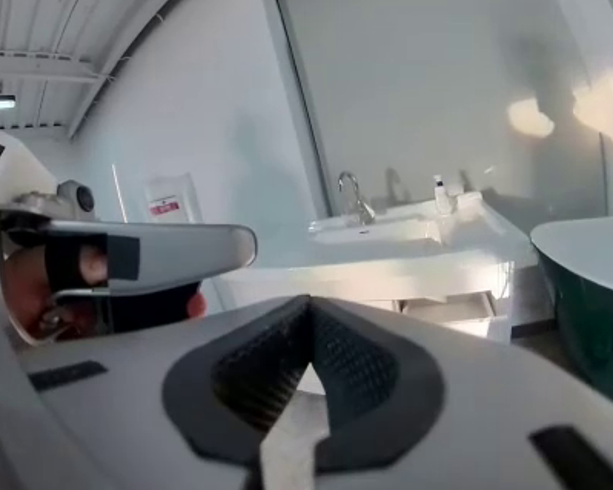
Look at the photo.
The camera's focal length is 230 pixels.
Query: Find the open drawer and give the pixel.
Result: (x=449, y=307)
